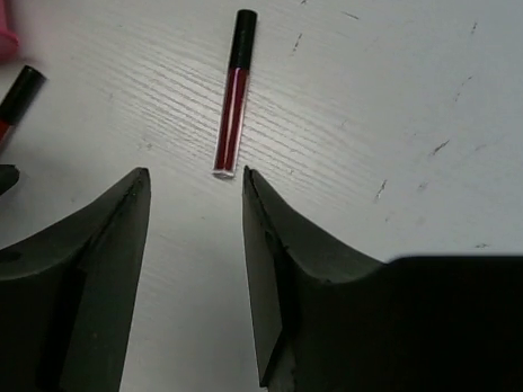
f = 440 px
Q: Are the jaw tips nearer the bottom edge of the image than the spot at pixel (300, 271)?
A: no
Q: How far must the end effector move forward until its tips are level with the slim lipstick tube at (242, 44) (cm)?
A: 13.2
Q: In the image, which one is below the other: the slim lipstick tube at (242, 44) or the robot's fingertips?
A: the robot's fingertips
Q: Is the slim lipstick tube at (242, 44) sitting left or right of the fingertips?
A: right
